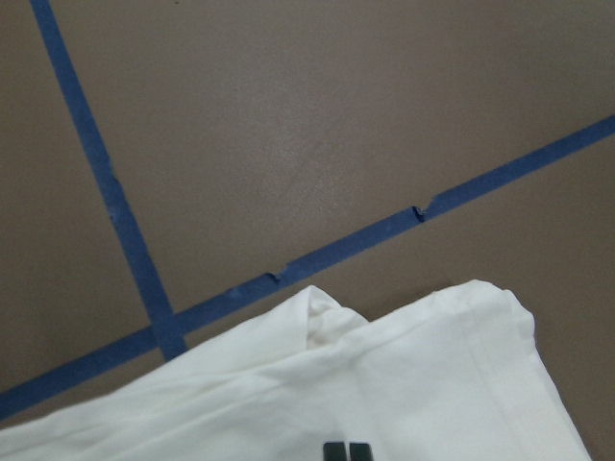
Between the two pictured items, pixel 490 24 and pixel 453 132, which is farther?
pixel 490 24

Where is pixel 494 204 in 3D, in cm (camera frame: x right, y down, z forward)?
(9.2, -1.2, 21.9)

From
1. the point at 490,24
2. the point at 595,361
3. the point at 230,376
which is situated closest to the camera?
the point at 230,376

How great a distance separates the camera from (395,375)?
0.562 ft

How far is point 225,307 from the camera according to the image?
0.625ft

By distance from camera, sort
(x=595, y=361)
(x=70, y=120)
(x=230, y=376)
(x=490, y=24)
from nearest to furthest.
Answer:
(x=230, y=376) < (x=595, y=361) < (x=70, y=120) < (x=490, y=24)

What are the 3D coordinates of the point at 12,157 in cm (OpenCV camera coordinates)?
(-14.5, -3.5, 21.7)

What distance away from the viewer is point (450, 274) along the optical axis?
202 mm

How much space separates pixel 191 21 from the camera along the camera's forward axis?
0.863 feet

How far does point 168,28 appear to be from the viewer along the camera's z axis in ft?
0.85

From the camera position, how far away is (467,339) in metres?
0.18

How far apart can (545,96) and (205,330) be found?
0.22m

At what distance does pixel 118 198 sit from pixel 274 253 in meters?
0.08

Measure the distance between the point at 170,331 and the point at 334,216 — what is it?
9.0 centimetres

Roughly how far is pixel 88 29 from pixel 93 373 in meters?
0.20

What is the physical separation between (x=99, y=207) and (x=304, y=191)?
0.10 metres

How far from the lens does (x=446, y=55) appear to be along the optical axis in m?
0.26

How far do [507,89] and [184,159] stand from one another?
18.3 cm

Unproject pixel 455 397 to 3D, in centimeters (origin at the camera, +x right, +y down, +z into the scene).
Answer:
(5.7, 6.5, 17.3)

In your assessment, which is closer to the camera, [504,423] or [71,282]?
[504,423]

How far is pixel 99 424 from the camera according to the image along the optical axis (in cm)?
16.1

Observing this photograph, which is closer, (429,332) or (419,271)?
(429,332)

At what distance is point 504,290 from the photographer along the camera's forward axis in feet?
0.65
